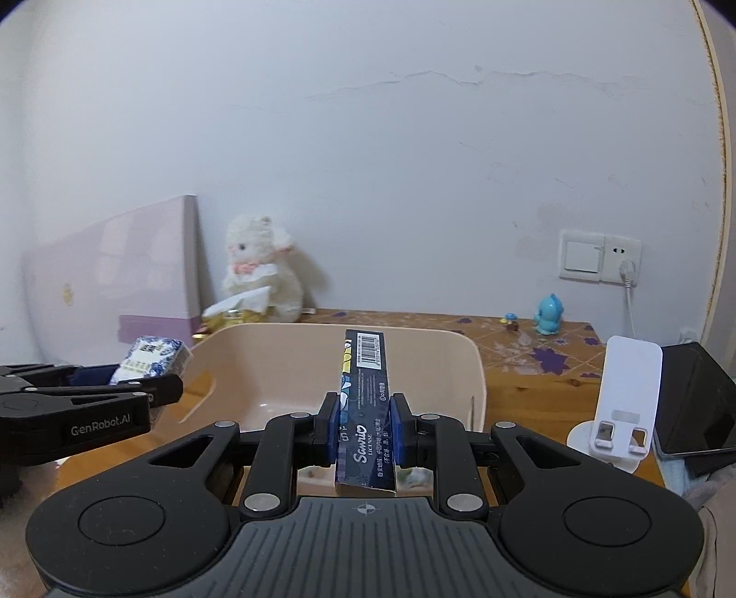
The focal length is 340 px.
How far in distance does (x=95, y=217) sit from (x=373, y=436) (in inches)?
47.50

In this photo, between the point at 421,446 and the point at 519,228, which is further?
the point at 519,228

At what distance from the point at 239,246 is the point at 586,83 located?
684 millimetres

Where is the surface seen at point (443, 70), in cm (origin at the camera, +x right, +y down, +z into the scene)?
(13.0, -42.1, 44.9)

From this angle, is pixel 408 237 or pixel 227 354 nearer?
pixel 227 354

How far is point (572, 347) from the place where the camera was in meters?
0.482

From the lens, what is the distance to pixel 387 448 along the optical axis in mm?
109

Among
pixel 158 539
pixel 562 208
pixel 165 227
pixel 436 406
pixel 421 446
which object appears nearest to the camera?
pixel 158 539

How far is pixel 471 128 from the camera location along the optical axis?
1.581 feet

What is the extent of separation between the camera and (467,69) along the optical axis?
0.436 m

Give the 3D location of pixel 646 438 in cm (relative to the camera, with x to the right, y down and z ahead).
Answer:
(25.1, 10.2, 21.7)

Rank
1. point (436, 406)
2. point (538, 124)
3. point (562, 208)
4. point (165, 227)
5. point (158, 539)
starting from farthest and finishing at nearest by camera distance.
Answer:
point (165, 227) > point (562, 208) > point (538, 124) > point (436, 406) > point (158, 539)

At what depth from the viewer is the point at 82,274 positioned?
2.810ft

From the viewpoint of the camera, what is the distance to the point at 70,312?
94.9 cm

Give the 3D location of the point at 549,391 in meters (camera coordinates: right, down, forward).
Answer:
(0.237, 0.088, 0.393)

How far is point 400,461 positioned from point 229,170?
72.1cm

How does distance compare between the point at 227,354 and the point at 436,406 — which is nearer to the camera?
the point at 436,406

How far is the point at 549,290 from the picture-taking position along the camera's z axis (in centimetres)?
55.2

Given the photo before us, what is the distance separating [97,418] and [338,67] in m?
0.633

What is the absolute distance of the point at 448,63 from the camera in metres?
0.441

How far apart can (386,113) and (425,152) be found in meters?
0.098

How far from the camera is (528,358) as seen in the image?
0.471m

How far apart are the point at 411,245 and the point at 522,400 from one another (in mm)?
336
